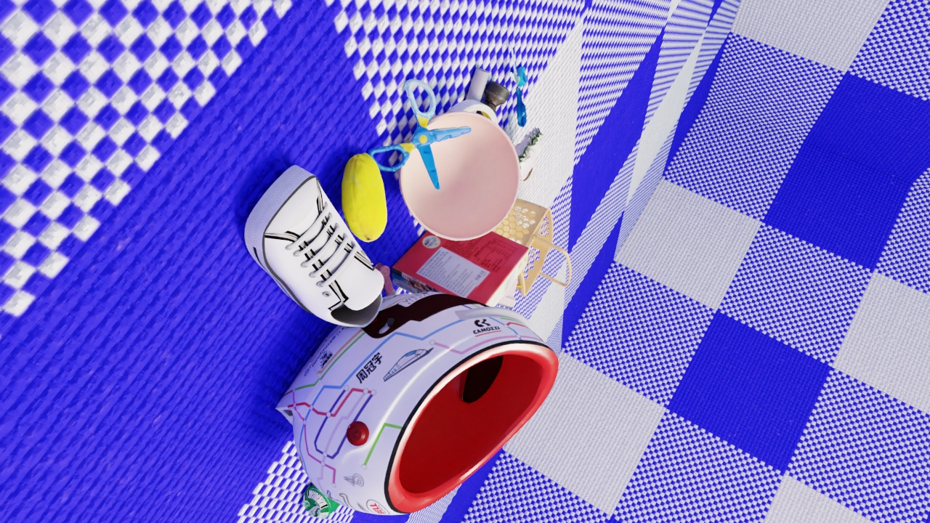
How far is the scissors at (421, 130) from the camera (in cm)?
74.0
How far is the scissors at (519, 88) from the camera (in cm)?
94.6
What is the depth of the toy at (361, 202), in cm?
69.8
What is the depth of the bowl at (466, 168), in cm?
80.9
